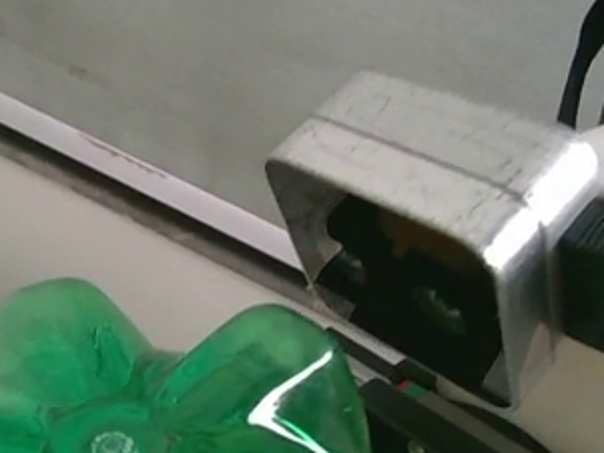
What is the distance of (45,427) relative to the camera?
0.077 metres

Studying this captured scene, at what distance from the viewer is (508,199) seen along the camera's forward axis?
0.333 feet

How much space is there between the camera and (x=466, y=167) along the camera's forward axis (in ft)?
0.348

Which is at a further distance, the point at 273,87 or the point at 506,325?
the point at 273,87

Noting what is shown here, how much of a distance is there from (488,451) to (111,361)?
0.083 metres

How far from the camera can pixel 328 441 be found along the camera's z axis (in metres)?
0.083

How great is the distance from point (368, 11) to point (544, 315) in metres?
0.583

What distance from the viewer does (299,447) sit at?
0.266ft

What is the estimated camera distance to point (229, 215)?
0.737 m

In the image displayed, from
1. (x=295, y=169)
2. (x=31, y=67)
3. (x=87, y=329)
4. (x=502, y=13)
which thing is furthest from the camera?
(x=31, y=67)

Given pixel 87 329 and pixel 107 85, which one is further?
pixel 107 85

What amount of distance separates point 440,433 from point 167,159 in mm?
615

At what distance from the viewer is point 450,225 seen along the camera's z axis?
0.333 ft

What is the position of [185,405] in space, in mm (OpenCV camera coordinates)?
(-12, 19, 83)

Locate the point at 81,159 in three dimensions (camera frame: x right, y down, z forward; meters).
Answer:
(-0.213, -0.065, 0.742)

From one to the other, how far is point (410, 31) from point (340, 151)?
0.576 meters

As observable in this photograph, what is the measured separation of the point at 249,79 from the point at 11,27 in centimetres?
23.6

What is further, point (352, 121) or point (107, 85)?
point (107, 85)

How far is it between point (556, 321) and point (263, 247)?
630 millimetres

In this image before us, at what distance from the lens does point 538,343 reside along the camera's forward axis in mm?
116

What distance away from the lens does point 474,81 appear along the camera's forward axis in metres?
0.668

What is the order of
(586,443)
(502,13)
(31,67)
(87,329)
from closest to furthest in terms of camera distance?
(87,329)
(586,443)
(502,13)
(31,67)

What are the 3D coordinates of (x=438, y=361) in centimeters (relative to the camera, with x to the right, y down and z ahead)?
(2.1, 2.1, 12.6)
